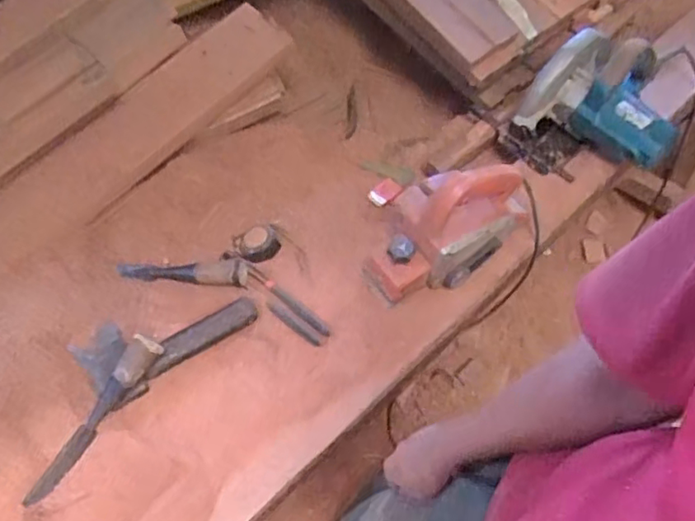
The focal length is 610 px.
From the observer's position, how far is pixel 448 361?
1683 mm

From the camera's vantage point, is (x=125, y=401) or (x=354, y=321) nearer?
(x=125, y=401)

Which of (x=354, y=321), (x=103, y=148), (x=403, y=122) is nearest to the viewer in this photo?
(x=354, y=321)

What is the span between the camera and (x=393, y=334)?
0.89m

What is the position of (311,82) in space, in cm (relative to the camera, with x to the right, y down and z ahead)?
(-7.5, -36.6, 124.1)

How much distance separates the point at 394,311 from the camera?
910 millimetres

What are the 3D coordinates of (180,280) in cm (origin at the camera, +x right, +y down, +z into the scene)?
(-26.3, 3.2, 94.8)

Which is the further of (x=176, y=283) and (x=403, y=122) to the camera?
(x=403, y=122)

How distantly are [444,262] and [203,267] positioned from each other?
371mm

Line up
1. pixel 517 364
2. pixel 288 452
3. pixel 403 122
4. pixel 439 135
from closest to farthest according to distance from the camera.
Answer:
pixel 288 452 < pixel 439 135 < pixel 403 122 < pixel 517 364

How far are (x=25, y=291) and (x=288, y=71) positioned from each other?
0.64 metres

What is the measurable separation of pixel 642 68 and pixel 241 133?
712 millimetres

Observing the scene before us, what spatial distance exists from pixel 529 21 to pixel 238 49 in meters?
0.58

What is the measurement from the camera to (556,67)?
1046mm

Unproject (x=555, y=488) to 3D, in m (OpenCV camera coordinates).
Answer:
(0.160, 0.176, 0.472)

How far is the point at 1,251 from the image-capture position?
93.1cm

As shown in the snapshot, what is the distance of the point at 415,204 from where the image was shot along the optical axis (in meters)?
0.92

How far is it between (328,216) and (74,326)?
42.6 centimetres

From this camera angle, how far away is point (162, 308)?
0.92 m

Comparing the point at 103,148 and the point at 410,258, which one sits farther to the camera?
the point at 103,148

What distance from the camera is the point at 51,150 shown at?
0.99 metres

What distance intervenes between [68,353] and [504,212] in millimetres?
682

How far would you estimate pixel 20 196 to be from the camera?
96.2cm
